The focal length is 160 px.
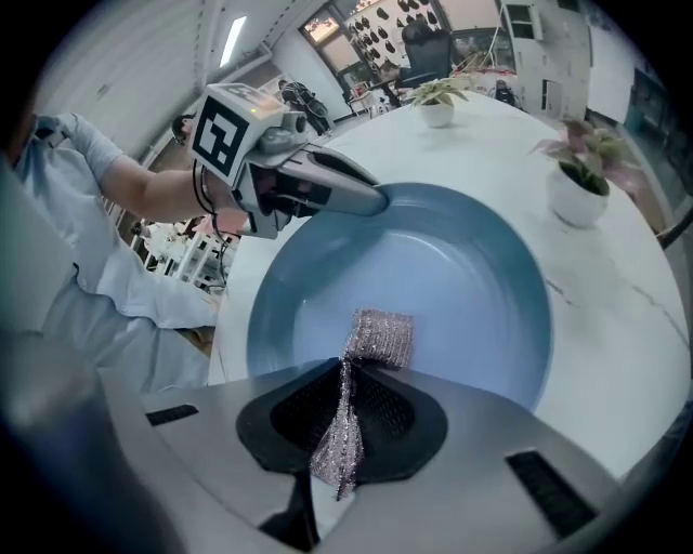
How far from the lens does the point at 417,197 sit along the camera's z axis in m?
0.133

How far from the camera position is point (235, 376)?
206 mm

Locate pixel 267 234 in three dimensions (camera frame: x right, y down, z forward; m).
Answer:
(-0.096, -0.055, 0.189)

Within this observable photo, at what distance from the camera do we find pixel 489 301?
0.306ft

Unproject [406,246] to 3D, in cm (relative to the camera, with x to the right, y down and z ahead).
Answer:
(5.8, -3.1, 14.7)

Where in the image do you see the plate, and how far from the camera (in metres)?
[455, 272], 0.116 metres

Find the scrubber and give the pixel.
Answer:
(379, 339)

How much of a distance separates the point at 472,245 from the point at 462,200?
0.035m

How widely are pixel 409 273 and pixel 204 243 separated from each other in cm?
294.9

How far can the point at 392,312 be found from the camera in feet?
0.436

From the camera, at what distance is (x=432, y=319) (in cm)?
11.4

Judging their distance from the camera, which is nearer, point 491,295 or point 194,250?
point 491,295

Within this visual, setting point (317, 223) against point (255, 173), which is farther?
point (317, 223)

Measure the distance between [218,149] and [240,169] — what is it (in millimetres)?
29

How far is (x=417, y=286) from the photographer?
0.129 metres

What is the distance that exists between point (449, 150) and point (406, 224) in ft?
0.490

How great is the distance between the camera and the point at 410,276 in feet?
0.444

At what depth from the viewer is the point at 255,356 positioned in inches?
6.13
